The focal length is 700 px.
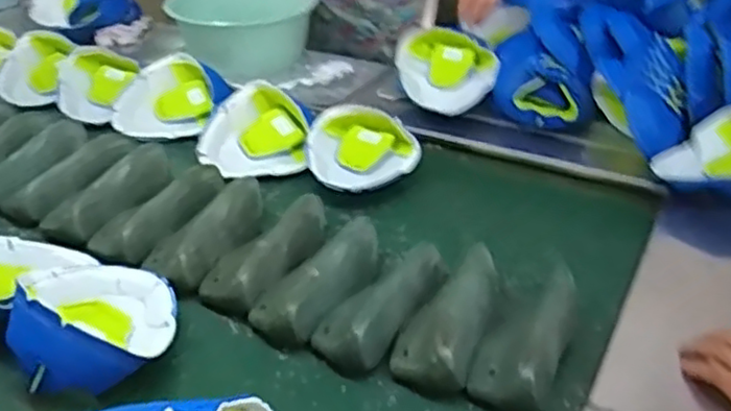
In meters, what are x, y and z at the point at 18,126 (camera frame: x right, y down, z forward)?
(-0.573, -0.130, 1.161)

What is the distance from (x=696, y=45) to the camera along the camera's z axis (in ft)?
3.705

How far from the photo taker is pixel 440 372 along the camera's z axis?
73.9 cm

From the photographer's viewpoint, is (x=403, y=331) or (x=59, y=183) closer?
(x=403, y=331)

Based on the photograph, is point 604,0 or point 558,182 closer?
point 558,182

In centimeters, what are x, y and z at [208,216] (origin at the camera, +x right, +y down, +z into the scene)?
(-21.3, 1.5, 95.4)

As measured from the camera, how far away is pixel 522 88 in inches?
47.00

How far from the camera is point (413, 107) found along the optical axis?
1337 mm

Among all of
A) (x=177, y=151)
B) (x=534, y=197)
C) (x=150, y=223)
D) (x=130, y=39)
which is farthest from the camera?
(x=130, y=39)

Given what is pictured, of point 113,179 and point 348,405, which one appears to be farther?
point 113,179

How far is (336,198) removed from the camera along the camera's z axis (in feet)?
3.505

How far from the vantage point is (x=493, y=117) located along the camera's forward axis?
123.1 centimetres

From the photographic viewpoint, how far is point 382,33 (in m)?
1.604

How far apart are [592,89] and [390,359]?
27.34 inches

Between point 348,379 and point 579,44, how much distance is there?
2.581 feet

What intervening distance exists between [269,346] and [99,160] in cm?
44.5

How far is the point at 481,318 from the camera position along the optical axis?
2.575 feet

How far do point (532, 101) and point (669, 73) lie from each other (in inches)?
8.59

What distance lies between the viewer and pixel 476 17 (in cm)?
131.2

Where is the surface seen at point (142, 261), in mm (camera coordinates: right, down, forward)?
(-296, 74, 932)

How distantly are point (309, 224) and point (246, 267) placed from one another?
107 millimetres

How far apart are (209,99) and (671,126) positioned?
80.8cm

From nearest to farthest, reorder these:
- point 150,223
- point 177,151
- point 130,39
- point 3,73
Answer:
point 150,223, point 177,151, point 3,73, point 130,39
